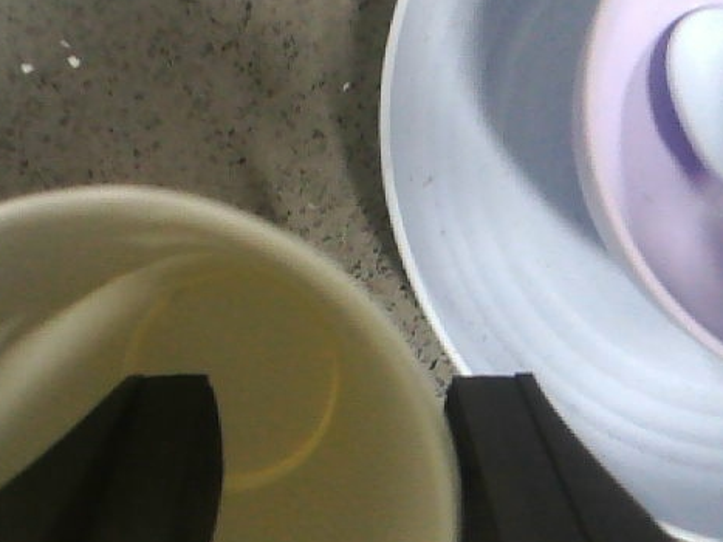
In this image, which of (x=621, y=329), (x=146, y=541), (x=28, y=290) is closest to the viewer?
(x=146, y=541)

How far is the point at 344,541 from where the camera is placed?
133mm

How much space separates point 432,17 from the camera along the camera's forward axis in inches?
8.37

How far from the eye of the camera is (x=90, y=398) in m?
0.153

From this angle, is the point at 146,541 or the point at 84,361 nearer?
the point at 146,541

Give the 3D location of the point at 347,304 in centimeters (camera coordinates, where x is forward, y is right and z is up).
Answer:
(10.3, -0.2, -0.5)

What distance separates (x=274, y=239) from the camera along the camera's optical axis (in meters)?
0.110

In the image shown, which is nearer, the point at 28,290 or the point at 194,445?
the point at 194,445

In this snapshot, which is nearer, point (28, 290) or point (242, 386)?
point (28, 290)

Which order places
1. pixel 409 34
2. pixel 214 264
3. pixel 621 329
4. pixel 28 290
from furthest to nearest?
1. pixel 621 329
2. pixel 409 34
3. pixel 214 264
4. pixel 28 290

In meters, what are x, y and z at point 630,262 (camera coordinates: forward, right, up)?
(0.174, 0.060, 0.002)

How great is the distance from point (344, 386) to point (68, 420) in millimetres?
55

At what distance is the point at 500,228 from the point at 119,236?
5.25 inches

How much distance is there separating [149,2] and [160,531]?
0.193 m

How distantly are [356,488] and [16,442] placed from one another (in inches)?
2.43

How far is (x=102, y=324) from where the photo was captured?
0.157m

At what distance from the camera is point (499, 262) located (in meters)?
0.224

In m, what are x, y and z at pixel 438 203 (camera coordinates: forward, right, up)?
(0.217, 0.022, 0.019)

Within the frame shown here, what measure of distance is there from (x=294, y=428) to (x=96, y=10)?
14.4cm

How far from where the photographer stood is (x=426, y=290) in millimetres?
209

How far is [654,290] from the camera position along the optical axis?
17.4 cm

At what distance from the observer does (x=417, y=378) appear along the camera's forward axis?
4.12 inches

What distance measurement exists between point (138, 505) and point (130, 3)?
18.9 cm
